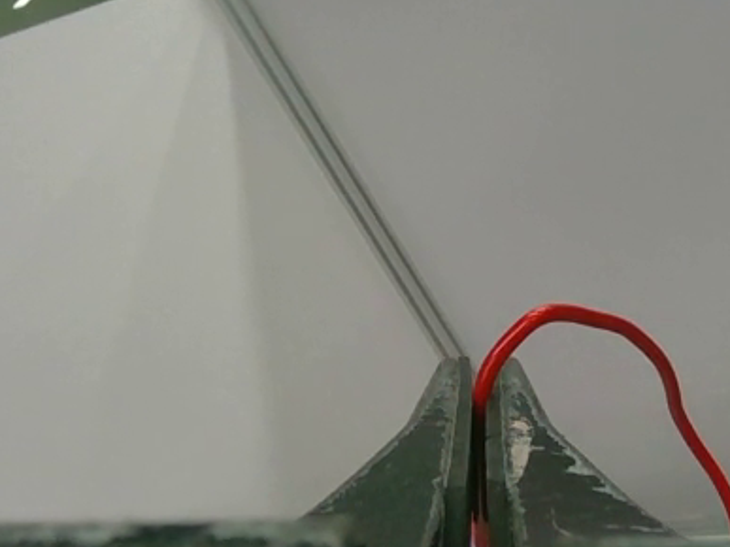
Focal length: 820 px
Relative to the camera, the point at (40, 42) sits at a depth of ninety-two centimetres.
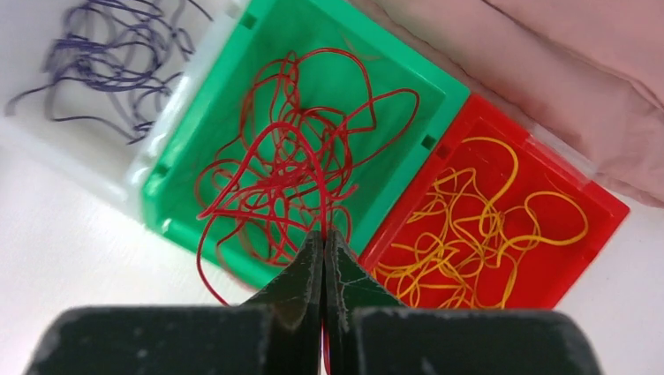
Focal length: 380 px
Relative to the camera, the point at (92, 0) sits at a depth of twenty-five centimetres.
